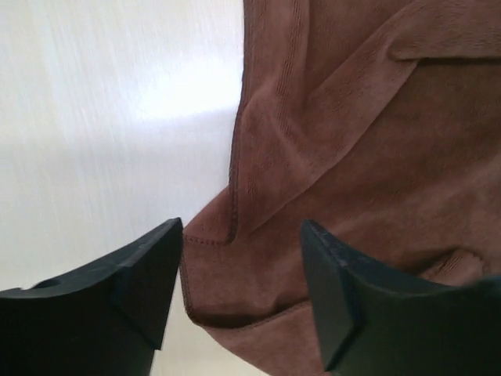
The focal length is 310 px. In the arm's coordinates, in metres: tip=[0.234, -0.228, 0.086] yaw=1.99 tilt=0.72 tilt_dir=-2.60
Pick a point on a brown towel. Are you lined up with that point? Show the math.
Brown towel: at (368, 136)
Spot straight below the gripper: (253, 200)
Error right in the picture ≈ 0.075 m
Error up in the picture ≈ 0.042 m
Picture right, in the arm's axes = (cos(yaw), sin(yaw)) = (cos(1.99), sin(1.99)) = (-0.407, 0.913)
Picture up, in the arm's axes = (-sin(yaw), cos(yaw)) = (-0.913, -0.407)
Move = error right · picture right + error up · picture up = 0.075 · (-0.407, 0.913) + 0.042 · (-0.913, -0.407) = (-0.069, 0.051) m
Goal = tip + move = (0.234, -0.228) + (-0.069, 0.051) = (0.165, -0.177) m
Distance to move = √((-0.069)² + 0.051²) = 0.086 m
Lined up (within 0.02 m)? 0.086 ≥ 0.02, so no
